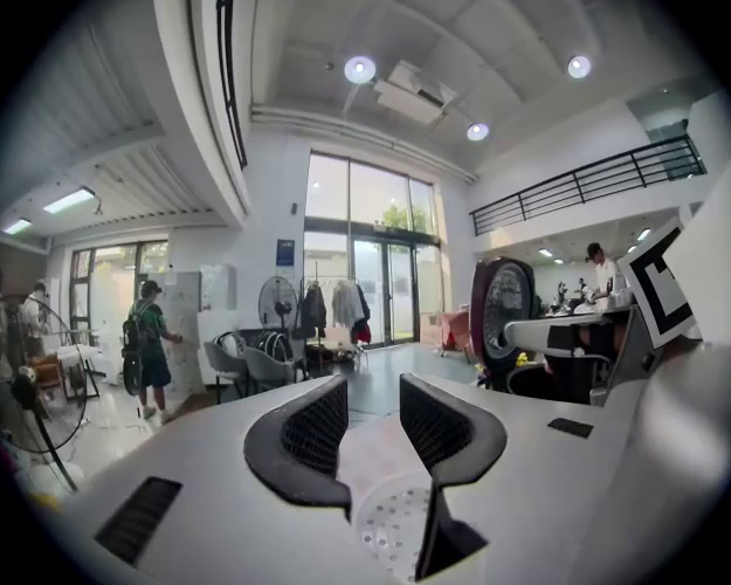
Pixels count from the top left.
Q: Which is farther away in this picture, the point at (473, 176) or the point at (528, 247)?
A) the point at (473, 176)
B) the point at (528, 247)
A: A
